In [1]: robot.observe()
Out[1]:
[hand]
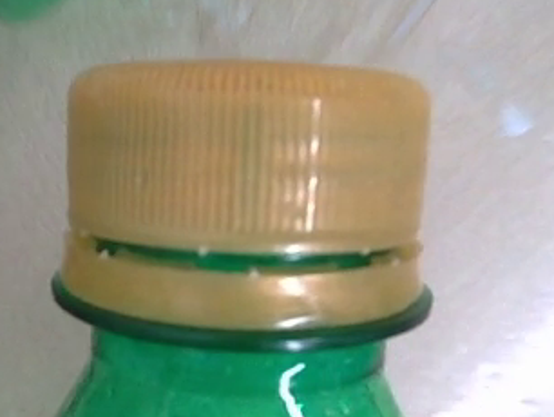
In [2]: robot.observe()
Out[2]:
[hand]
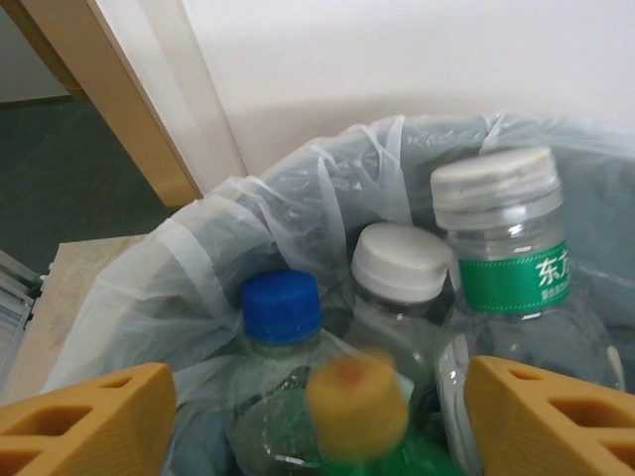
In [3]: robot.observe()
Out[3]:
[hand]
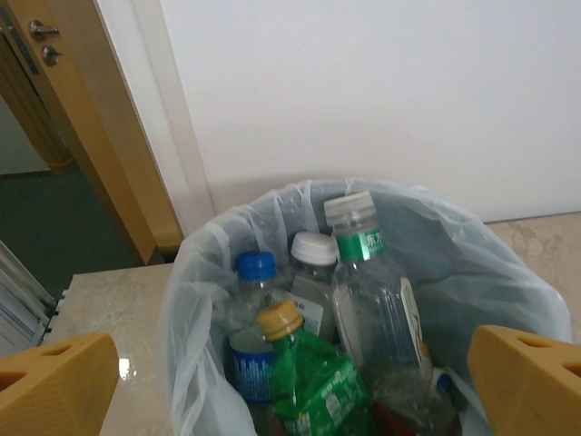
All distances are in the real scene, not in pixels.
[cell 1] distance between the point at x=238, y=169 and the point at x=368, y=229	1.4 centimetres
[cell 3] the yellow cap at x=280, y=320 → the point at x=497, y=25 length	41.8 centimetres
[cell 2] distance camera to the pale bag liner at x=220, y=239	13.3 centimetres
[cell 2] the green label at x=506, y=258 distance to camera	12.3 centimetres
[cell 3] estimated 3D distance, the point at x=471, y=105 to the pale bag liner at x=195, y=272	43.4 centimetres
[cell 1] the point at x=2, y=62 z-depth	15.2 centimetres
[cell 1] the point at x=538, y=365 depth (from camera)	16.6 centimetres
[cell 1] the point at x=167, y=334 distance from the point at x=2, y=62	11.0 centimetres
